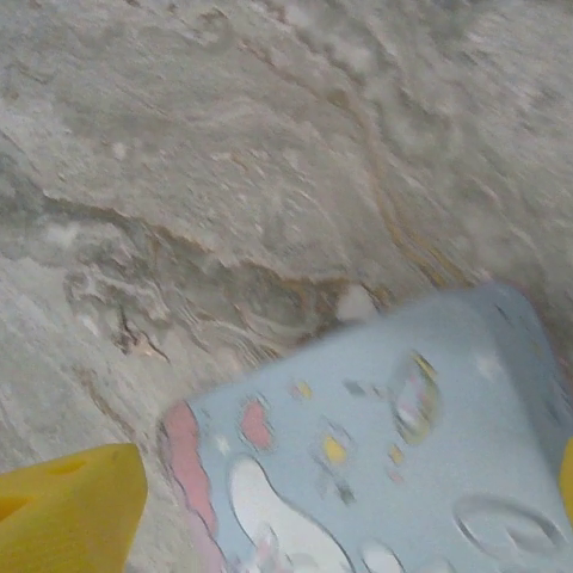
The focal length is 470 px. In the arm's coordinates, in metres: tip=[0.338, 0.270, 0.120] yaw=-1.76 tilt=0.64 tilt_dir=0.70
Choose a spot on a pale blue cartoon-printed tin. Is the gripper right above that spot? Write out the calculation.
Pale blue cartoon-printed tin: at (395, 448)
Going straight down, the gripper lands at: (409, 420)
Offset right in the image: about -0.005 m
Offset up in the image: about -0.008 m
Image right, in the arm's axes = (cos(yaw), sin(yaw)) = (cos(-1.76), sin(-1.76)) = (-0.188, -0.982)
Image up, in the arm's axes = (-sin(yaw), cos(yaw)) = (0.982, -0.188)
Move = offset right * image right + offset up * image up = -0.005 * (-0.188, -0.982) + (-0.008) * (0.982, -0.188) = (-0.007, 0.006) m
Goal = tip + move = (0.338, 0.270) + (-0.007, 0.006) = (0.331, 0.276) m
Distance to move = sqrt((-0.007)^2 + 0.006^2) = 0.009 m
Lined up (within 0.02 m)? 0.009 < 0.02, so yes
